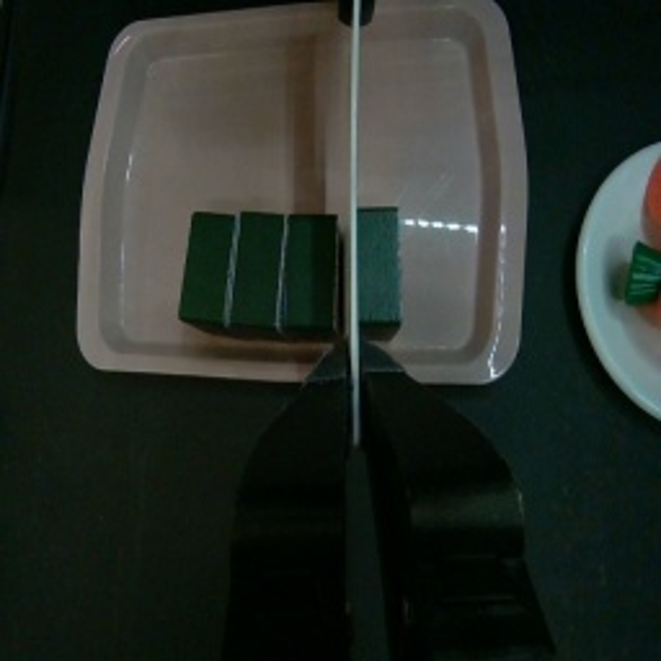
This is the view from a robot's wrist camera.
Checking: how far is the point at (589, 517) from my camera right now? 20.2 cm
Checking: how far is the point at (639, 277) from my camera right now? 20.2 cm
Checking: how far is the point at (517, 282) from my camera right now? 21.8 cm
